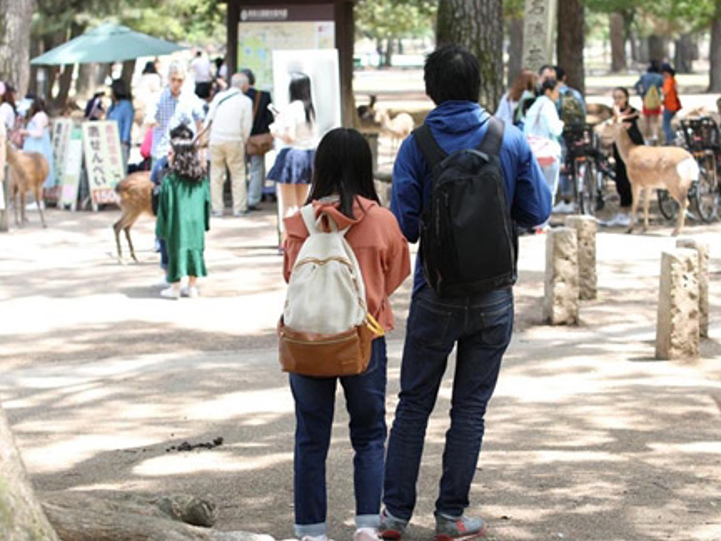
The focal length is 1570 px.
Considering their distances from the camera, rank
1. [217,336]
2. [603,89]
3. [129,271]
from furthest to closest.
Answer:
1. [603,89]
2. [129,271]
3. [217,336]

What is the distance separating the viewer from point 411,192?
6.86 m

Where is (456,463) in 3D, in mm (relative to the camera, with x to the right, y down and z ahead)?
(430, 864, 7032)

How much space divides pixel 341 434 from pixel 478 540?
8.06 ft

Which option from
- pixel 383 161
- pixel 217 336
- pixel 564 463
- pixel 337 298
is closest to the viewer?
pixel 337 298

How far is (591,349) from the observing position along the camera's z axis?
38.8 feet

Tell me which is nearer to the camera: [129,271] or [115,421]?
[115,421]

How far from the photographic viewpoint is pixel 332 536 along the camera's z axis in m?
7.28

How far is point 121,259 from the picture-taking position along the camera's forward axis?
17.2m

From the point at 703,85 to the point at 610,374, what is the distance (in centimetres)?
4977

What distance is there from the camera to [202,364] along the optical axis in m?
11.7

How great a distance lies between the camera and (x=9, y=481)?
462 centimetres

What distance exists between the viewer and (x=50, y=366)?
1169 cm

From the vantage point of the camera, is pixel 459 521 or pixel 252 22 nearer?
pixel 459 521

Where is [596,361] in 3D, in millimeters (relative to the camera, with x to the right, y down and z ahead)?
(1704, 656, 11319)

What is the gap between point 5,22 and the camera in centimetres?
2400

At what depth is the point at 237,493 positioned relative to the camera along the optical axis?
26.3 ft

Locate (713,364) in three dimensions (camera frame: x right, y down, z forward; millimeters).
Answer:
(2491, 666, 11062)

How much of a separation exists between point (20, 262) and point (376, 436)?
11.1 meters

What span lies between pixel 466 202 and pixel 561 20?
25787 millimetres

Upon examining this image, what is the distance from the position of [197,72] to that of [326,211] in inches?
809

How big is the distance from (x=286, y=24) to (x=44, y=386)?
1162cm

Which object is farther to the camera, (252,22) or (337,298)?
(252,22)
